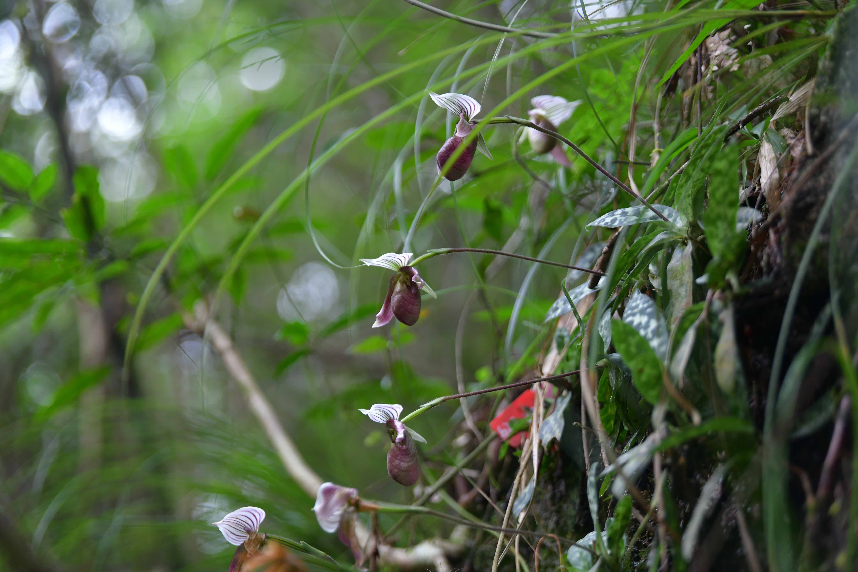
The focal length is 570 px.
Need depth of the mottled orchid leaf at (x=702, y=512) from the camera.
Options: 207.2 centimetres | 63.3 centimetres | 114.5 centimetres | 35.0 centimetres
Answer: 35.0 centimetres
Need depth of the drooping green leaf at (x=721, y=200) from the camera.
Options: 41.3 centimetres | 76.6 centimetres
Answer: 41.3 centimetres
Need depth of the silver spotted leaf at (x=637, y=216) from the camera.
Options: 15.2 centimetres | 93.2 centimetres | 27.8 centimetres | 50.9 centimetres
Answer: 50.9 centimetres
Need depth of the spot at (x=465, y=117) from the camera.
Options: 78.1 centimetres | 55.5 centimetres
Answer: 55.5 centimetres
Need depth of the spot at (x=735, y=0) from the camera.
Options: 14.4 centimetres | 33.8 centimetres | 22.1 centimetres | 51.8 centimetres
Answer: 51.8 centimetres
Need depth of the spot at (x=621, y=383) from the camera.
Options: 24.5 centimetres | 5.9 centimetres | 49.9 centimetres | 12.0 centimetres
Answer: 49.9 centimetres
